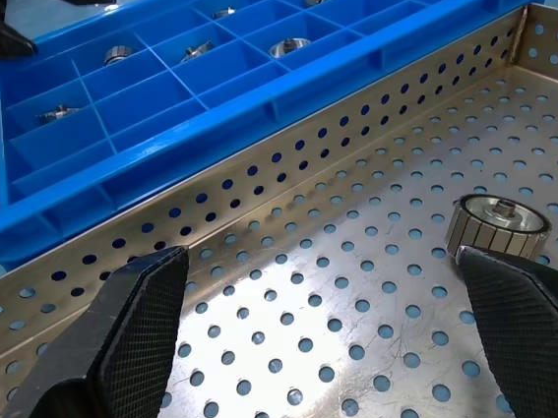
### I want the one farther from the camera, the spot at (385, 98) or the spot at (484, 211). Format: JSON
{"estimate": "spot at (385, 98)"}

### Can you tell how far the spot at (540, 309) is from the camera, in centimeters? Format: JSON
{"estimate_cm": 6.9}

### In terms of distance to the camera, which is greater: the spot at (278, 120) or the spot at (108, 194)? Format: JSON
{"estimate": "spot at (278, 120)"}

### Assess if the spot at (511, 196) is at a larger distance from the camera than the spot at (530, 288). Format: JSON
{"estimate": true}

